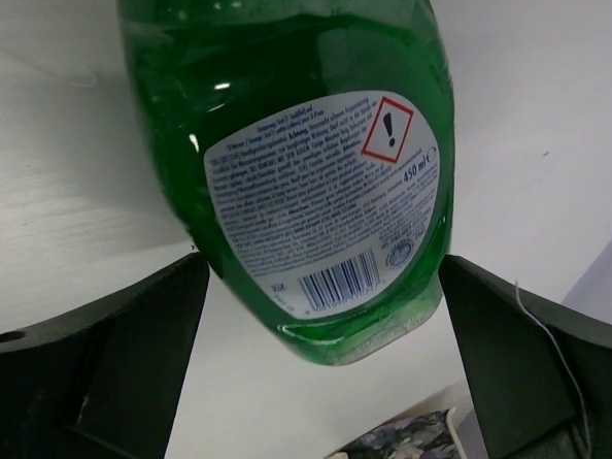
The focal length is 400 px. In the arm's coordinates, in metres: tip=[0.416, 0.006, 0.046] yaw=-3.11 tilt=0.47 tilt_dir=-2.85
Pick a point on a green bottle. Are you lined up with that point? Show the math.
Green bottle: pixel (309, 88)
Where the gripper would land: (326, 267)
Error right in the image: about -0.007 m
Error up in the image: about 0.074 m
Image right, in the arm's axes = (cos(yaw), sin(yaw)) = (cos(-3.11), sin(-3.11)) = (-1.000, -0.032)
Image up, in the arm's axes = (-sin(yaw), cos(yaw)) = (0.032, -1.000)
Move = error right * image right + error up * image up = -0.007 * (-1.000, -0.032) + 0.074 * (0.032, -1.000) = (0.009, -0.074) m
Goal = tip + move = (0.416, 0.006) + (0.009, -0.074) = (0.425, -0.068) m
Distance to move = sqrt(0.009^2 + (-0.074)^2) = 0.075 m
Lined up (within 0.02 m)? 0.075 >= 0.02, so no
